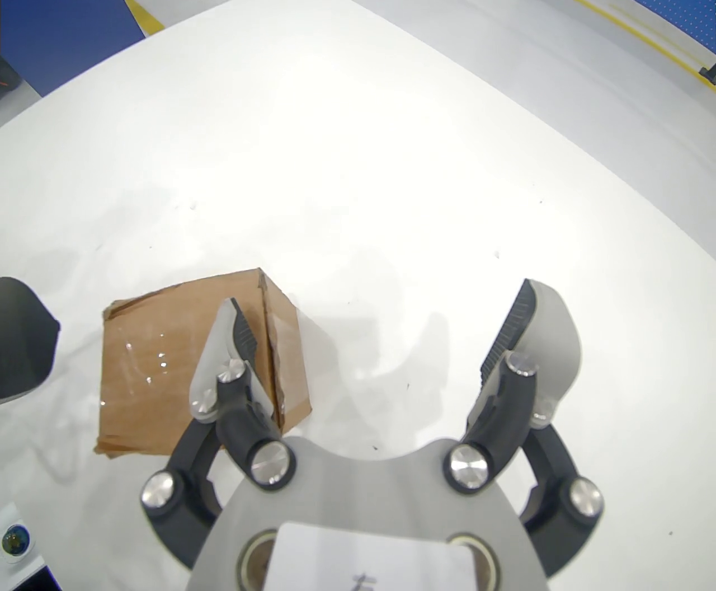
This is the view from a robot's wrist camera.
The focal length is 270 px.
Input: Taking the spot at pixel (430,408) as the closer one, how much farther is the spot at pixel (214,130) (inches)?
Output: 3.0 inches.
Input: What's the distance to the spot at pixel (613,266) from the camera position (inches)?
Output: 9.7 inches.
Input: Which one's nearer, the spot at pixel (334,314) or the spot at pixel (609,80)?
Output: The spot at pixel (334,314).
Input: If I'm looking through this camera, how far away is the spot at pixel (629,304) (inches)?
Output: 9.3 inches.
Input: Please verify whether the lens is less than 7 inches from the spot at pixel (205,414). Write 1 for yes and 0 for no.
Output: 1
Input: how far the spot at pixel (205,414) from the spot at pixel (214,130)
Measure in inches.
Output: 11.9 inches.
